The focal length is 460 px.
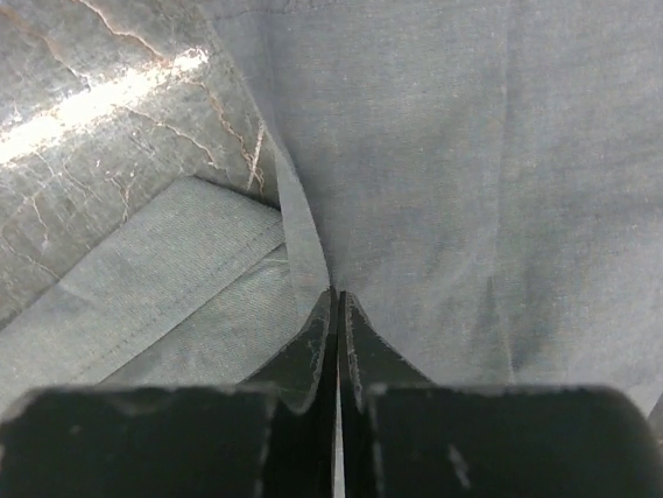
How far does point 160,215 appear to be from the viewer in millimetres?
173

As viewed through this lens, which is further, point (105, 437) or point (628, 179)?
point (628, 179)

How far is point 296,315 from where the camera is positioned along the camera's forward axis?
6.84 inches

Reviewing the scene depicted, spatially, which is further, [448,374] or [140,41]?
[448,374]

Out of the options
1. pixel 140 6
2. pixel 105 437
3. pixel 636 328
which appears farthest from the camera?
pixel 636 328

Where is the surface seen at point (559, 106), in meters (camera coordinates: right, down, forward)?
(0.093, -0.058, 0.180)

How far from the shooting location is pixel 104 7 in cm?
15.5

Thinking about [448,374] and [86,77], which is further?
[448,374]

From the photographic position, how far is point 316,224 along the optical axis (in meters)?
0.175

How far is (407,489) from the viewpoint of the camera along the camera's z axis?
0.100ft

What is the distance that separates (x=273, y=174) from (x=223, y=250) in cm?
3.5

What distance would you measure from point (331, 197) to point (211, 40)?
0.071m

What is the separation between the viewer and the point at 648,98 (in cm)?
17.9

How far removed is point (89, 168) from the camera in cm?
16.7

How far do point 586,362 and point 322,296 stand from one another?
11.5 centimetres

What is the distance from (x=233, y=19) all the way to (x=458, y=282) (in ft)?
0.427

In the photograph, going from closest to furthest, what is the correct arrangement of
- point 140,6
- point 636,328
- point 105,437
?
1. point 105,437
2. point 140,6
3. point 636,328

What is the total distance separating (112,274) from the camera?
0.170 m

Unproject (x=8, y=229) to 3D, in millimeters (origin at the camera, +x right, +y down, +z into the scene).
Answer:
(-118, -7, 169)

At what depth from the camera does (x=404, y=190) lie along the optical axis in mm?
177

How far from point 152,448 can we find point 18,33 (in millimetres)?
176

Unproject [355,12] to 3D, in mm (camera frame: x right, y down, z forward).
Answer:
(9, -88, 166)

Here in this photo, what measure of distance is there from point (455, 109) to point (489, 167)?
2.7 centimetres
